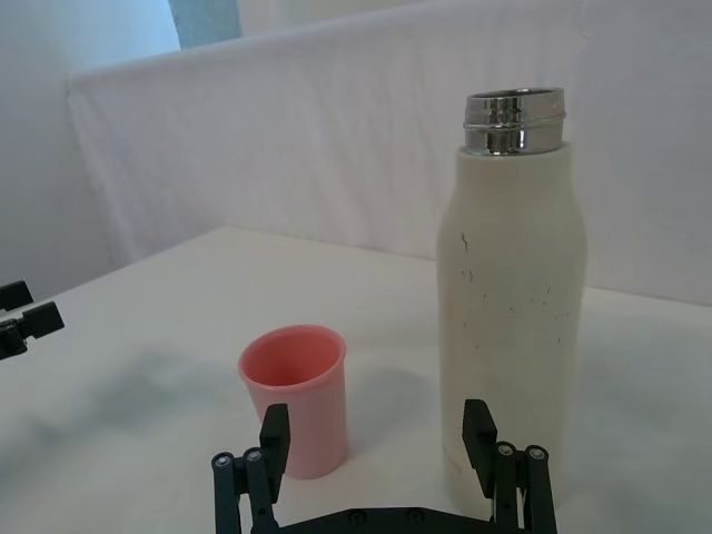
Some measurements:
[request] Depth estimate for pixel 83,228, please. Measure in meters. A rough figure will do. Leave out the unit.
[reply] 1.05
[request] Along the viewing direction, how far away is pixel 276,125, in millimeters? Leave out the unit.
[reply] 631
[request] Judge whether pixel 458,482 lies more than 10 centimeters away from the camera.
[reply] yes
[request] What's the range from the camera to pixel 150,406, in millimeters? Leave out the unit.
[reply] 379
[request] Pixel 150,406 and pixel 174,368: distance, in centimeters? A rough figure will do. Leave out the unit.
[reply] 5
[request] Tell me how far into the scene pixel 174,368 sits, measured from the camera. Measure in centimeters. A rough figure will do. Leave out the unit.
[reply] 43
